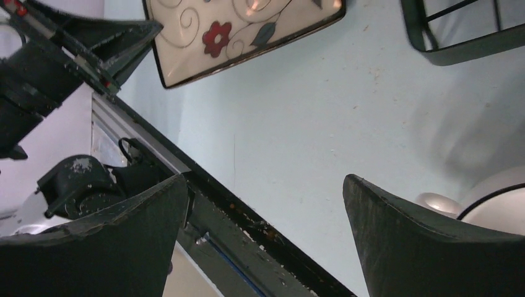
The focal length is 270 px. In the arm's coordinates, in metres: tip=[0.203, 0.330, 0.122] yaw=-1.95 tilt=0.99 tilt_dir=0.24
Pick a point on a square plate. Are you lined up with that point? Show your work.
Square plate: at (217, 32)
Where the gripper would land if it went straight down: (351, 154)
Error right in the image ≈ -0.133 m
Error up in the image ≈ 0.121 m
Image right, in the arm's axes = (cos(yaw), sin(yaw)) = (cos(-1.95), sin(-1.95)) = (-0.370, -0.929)
Image up, in the arm's axes = (-sin(yaw), cos(yaw)) = (0.929, -0.370)
Move = error right × image right + error up × image up = -0.133 × (-0.370, -0.929) + 0.121 × (0.929, -0.370) = (0.162, 0.079) m
Goal = tip + move = (0.203, 0.330) + (0.162, 0.079) = (0.365, 0.409) m
Length of the move = √(0.162² + 0.079²) = 0.180 m
Lined up (within 0.02 m)? 0.180 ≥ 0.02, so no
